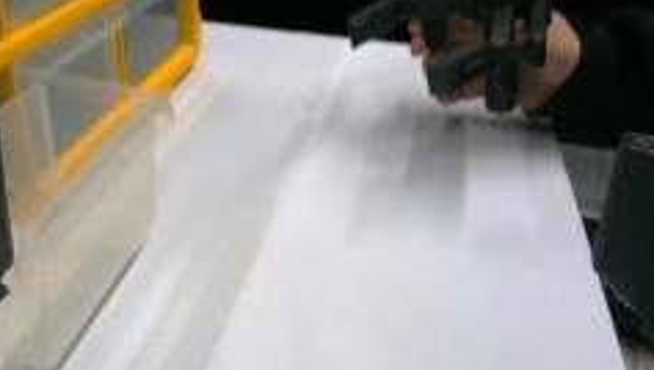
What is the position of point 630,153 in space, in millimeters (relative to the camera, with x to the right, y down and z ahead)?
(43, -5, 92)

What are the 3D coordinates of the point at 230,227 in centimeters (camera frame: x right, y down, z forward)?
(-6.2, 2.7, 37.6)

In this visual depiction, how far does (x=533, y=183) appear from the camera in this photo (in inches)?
17.59

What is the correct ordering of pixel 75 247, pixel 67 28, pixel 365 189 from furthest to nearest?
pixel 365 189, pixel 67 28, pixel 75 247

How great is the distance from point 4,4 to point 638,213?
310mm

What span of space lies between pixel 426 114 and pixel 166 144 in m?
0.219

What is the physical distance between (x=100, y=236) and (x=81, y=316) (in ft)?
0.122

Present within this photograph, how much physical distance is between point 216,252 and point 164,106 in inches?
4.13

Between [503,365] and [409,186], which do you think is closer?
[503,365]

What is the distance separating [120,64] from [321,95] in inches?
7.17

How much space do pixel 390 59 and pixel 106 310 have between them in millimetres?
397

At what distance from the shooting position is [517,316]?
344 mm

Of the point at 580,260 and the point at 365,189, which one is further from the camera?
the point at 365,189

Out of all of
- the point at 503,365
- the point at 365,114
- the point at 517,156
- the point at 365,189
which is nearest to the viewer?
the point at 503,365

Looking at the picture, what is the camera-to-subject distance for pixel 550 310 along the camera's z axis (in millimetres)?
349

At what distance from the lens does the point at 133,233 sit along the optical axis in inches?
12.25

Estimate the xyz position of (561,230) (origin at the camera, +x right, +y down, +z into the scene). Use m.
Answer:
(0.147, 0.028, 0.408)

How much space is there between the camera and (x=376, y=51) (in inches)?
24.61

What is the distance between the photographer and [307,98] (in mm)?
529

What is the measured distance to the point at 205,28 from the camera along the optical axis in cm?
64.4

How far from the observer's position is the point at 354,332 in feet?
1.051

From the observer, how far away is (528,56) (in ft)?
1.257

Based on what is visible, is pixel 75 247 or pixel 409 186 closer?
pixel 75 247
